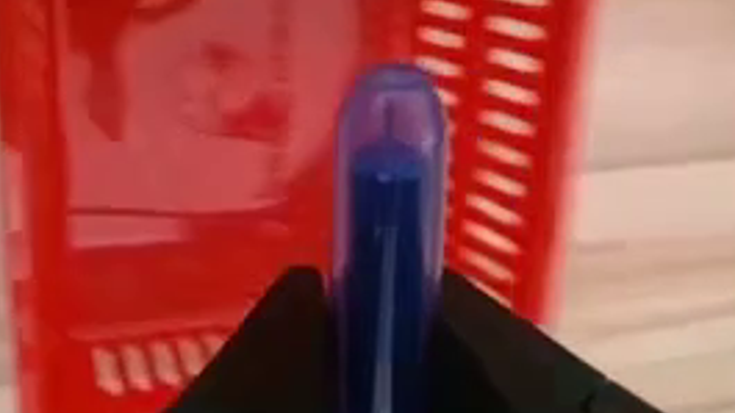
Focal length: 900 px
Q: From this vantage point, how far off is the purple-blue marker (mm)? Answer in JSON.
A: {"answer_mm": 88}
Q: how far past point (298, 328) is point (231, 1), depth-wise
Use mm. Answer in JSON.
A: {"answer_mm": 117}
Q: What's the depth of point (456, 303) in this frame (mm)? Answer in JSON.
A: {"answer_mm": 95}
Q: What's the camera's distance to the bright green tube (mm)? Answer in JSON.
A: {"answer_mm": null}
